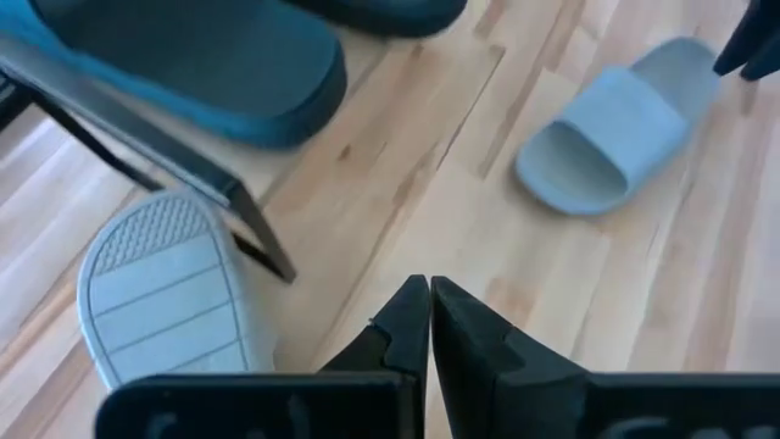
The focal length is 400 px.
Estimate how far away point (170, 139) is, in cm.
17.2
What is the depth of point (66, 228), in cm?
32.9
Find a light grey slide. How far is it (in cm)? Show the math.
Position in the image: (622, 129)
Edge pixels: (588, 86), (661, 165)
Size in pixels = √((661 − 588)² + (165 − 86)²) = 108 px
Physical size ≈ 9.5 cm
Distance = focal length × physical size / size in pixels = 400 × 9.5 / 108 = 35.2 cm
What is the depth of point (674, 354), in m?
0.34
